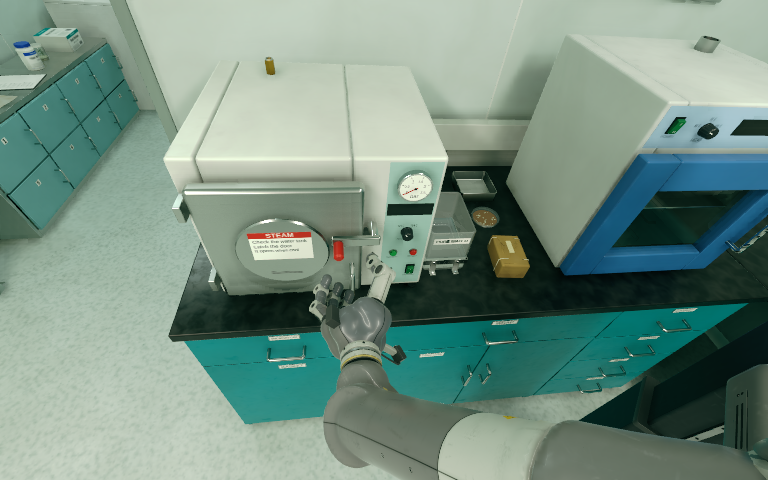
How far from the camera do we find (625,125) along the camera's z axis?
79.0 cm

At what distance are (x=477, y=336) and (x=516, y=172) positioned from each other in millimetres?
631

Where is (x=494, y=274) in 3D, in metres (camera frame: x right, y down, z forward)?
(0.338, 0.106, 1.043)

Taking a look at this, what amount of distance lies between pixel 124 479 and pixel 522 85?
81.91 inches

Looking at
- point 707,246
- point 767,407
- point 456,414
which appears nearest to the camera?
point 456,414

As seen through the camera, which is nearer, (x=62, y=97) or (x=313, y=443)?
(x=313, y=443)

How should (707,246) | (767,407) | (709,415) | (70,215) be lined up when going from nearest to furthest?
(767,407), (709,415), (707,246), (70,215)

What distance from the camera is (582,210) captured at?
0.938m

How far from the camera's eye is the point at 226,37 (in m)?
1.019

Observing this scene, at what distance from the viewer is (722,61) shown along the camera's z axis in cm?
90.2

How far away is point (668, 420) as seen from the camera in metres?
0.636

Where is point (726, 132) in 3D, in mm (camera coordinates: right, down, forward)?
(759, -238, 755)

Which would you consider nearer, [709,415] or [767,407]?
[767,407]

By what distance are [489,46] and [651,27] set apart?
55.0 centimetres

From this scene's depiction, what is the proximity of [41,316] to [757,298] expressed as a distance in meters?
2.955

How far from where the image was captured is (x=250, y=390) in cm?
114.1

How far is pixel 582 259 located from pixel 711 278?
50.3cm

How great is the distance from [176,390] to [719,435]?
1.795 m

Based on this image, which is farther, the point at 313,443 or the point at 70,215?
the point at 70,215

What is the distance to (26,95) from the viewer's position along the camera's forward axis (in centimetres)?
197.9

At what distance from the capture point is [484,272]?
3.429 feet

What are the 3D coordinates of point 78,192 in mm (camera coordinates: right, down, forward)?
(-2103, -327, 2346)

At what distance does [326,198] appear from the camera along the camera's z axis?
0.670m
